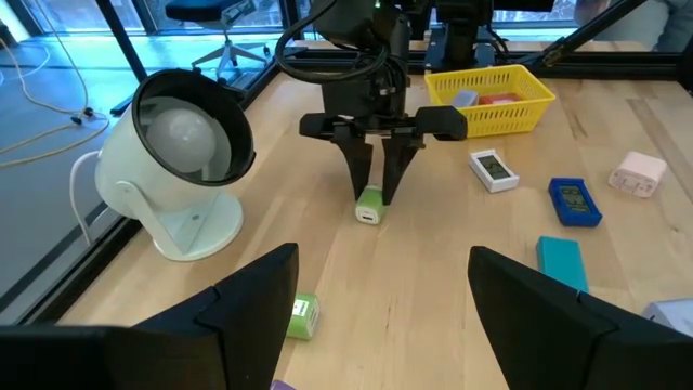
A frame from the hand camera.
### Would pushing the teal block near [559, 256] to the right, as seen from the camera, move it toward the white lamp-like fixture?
No

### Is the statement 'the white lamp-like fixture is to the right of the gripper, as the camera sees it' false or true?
False

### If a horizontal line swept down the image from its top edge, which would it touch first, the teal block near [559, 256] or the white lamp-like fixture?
The white lamp-like fixture

